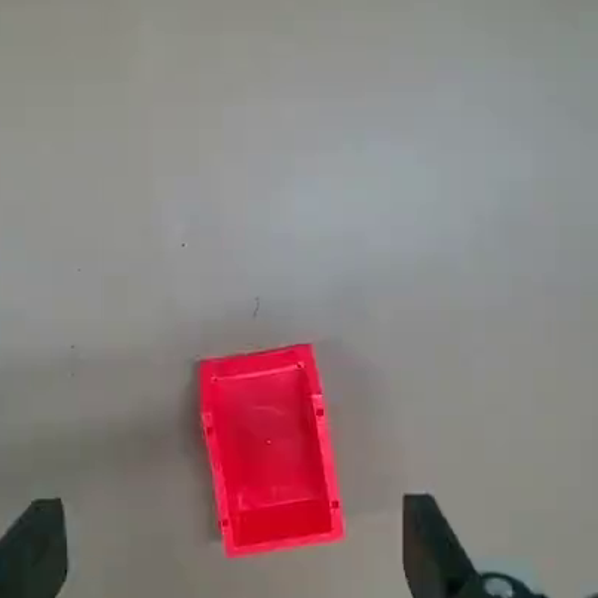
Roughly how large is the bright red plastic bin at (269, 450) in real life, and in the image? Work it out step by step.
True size: about 18.6 cm
Edge pixels: (253, 353), (285, 548)
Size in pixels = sqrt((285 - 253)^2 + (548 - 353)^2) = 198 px
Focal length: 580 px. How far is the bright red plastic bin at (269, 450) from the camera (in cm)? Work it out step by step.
Depth = focal length * true size / size in pixels = 580 * 18.6 / 198 = 54.5 cm
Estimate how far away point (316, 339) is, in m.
0.59
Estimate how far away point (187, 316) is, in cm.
58.9
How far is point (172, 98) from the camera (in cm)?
57.3
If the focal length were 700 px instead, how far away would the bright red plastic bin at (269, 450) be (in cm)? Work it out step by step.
Depth = focal length * true size / size in pixels = 700 * 18.6 / 198 = 65.8 cm
